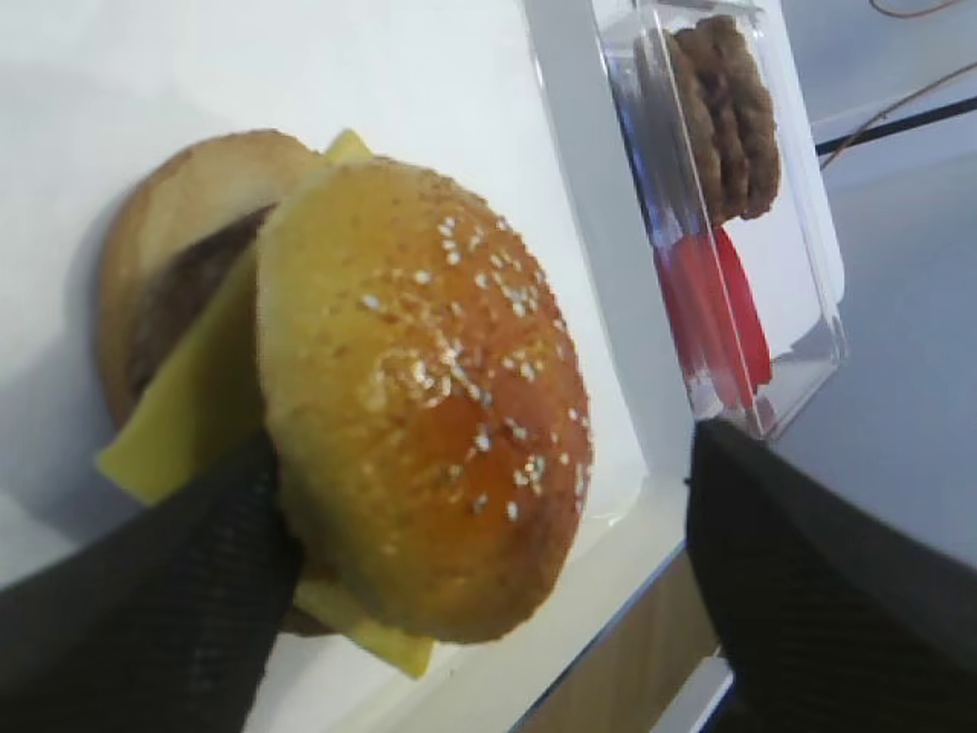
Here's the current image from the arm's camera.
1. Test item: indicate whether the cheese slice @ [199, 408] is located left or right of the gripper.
left
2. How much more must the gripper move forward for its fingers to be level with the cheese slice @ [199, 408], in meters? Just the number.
0.013
